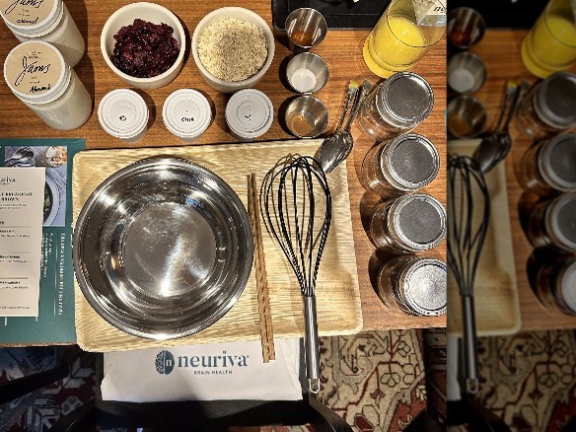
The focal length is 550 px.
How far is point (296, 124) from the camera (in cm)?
70.3
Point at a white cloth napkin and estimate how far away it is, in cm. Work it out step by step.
Pixel: (203, 373)
Endpoints: (103, 379), (298, 369)
Apparent size = √((298 - 103)² + (379 - 369)²) = 195 px
Real size ≈ 25.4 cm
Depth = focal length × real size / apparent size = 550 × 25.4 / 195 = 71.6 cm
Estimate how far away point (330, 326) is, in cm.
67.9
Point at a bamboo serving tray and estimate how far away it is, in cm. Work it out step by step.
Pixel: (276, 265)
Endpoints: (73, 216), (357, 277)
Apparent size = √((357 - 73)² + (277 - 216)²) = 290 px
Real size ≈ 35.9 cm
Depth = focal length × real size / apparent size = 550 × 35.9 / 290 = 68.1 cm
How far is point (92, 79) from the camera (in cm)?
69.5
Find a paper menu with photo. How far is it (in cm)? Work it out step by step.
Pixel: (17, 240)
Endpoints: (15, 315), (19, 171)
Apparent size = √((19 - 15)² + (315 - 171)²) = 144 px
Real size ≈ 17.6 cm
Depth = focal length × real size / apparent size = 550 × 17.6 / 144 = 67.2 cm
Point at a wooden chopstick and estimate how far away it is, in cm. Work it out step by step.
Pixel: (260, 271)
Endpoints: (251, 173), (268, 360)
Apparent size = √((268 - 251)² + (360 - 173)²) = 188 px
Real size ≈ 22.8 cm
Depth = focal length × real size / apparent size = 550 × 22.8 / 188 = 66.7 cm
